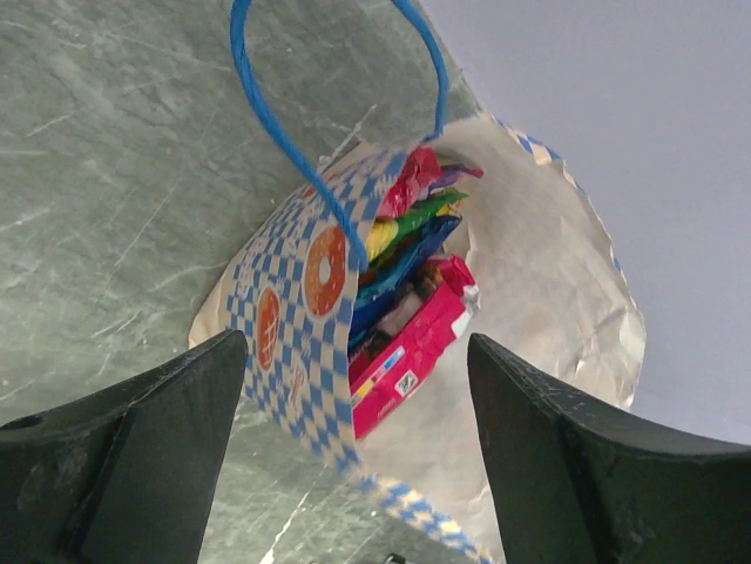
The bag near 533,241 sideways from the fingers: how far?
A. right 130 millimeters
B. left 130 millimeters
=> A
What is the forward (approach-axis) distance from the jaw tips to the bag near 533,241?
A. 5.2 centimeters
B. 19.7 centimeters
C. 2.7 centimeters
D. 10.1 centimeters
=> B
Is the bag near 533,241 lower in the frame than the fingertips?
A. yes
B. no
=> B
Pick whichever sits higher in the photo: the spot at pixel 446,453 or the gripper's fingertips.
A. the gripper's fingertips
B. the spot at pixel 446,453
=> A
